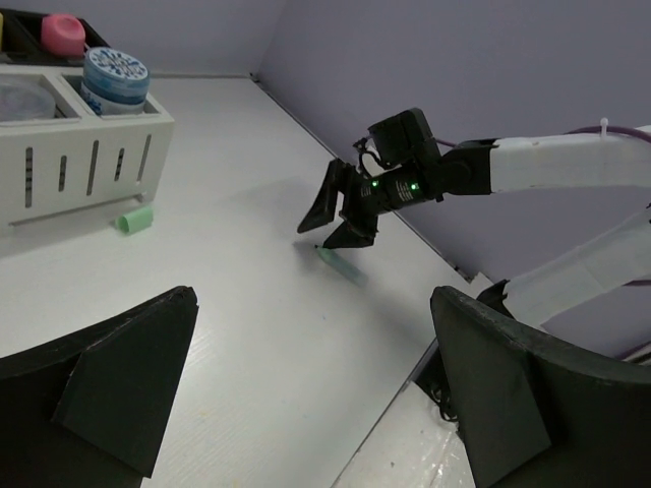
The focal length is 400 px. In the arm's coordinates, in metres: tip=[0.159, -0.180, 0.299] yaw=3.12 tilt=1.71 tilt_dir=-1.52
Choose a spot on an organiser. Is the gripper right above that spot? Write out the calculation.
Organiser: pixel (75, 160)
Spot straight below the gripper: below the picture
Gap right in the picture ≈ -0.182 m
Gap up in the picture ≈ 0.263 m
Picture right, in the arm's axes = (cos(yaw), sin(yaw)) = (cos(3.12), sin(3.12)) = (-1.000, 0.022)
Picture up, in the arm's axes = (-sin(yaw), cos(yaw)) = (-0.022, -1.000)
Move = gap right · picture right + gap up · picture up = -0.182 · (-1.000, 0.022) + 0.263 · (-0.022, -1.000) = (0.176, -0.267) m
Goal = tip + move = (0.159, -0.180) + (0.176, -0.267) = (0.335, -0.447) m
Length of the move = √(0.176² + (-0.267)²) = 0.320 m
Lined up (within 0.02 m)? 0.320 ≥ 0.02, so no
